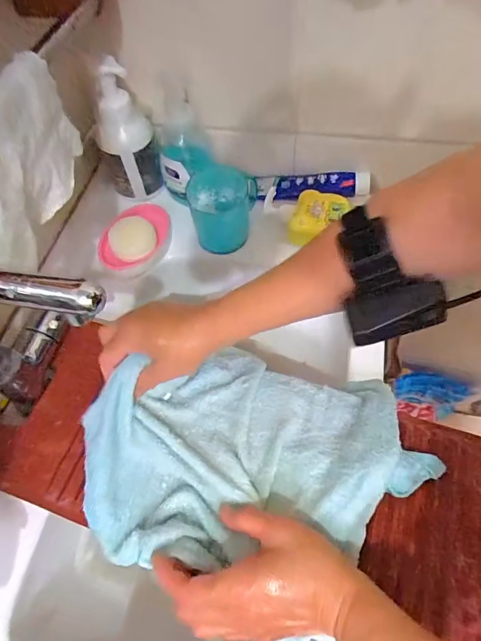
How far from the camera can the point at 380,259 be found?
0.985 feet

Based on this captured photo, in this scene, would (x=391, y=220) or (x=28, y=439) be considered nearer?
(x=391, y=220)

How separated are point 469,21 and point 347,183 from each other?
22.3cm

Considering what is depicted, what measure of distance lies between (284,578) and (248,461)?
0.106 m

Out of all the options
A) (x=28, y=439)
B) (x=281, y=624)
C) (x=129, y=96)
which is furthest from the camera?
(x=129, y=96)

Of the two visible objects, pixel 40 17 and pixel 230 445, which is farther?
pixel 40 17

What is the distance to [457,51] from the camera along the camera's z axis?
0.467 meters

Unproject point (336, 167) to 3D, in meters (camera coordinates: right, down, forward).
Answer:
(0.153, -0.243, 0.639)

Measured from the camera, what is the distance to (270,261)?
577 millimetres

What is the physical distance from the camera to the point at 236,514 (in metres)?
0.351

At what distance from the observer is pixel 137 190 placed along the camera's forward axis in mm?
620

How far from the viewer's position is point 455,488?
376mm

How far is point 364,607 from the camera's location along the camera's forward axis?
0.279 m

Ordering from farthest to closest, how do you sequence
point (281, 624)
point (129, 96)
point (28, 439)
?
point (129, 96), point (28, 439), point (281, 624)

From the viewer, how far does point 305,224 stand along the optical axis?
22.06 inches

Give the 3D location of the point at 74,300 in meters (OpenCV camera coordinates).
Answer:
(-0.106, -0.013, 0.257)

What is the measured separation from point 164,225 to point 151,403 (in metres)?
0.290

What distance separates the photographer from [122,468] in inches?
15.12

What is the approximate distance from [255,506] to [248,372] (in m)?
0.136

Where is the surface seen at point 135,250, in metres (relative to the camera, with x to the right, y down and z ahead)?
(-0.148, -0.099, 0.568)

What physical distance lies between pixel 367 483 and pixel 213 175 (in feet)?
1.410

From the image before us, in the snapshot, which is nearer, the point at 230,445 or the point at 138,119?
the point at 230,445

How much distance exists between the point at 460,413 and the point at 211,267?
110.8cm
